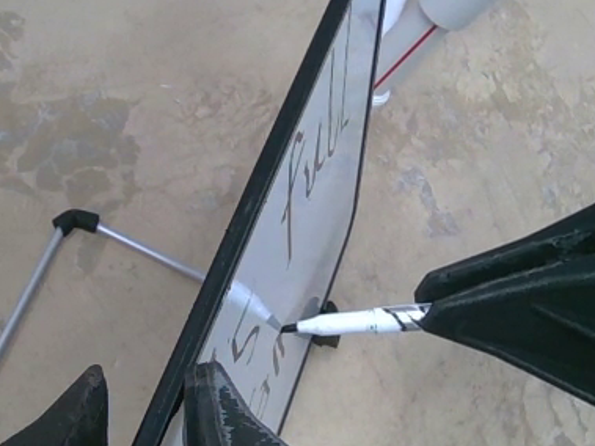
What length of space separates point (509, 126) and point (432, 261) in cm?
15.5

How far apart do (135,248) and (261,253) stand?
0.202m

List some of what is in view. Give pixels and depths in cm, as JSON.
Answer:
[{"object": "marker", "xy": [358, 322], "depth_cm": 26.0}]

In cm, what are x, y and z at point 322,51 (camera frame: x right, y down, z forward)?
(0.6, -4.9, 20.0)

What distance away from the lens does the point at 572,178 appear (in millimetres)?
570

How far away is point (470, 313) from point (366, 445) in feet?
0.566

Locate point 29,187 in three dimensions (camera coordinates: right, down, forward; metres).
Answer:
(-0.149, -0.020, 0.357)

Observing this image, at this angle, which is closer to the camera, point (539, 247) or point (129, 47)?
point (539, 247)

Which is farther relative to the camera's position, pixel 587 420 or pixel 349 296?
pixel 587 420

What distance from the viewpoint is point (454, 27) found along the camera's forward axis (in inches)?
14.52

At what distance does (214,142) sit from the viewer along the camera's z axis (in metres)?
0.427

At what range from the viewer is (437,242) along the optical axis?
0.478m

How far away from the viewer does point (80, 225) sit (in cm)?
36.1

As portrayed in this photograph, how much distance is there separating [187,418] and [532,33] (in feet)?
1.914

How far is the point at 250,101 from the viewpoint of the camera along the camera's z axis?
1.492ft

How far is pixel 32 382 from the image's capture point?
1.041 ft

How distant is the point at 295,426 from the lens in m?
0.375

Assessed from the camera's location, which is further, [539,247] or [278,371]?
[278,371]
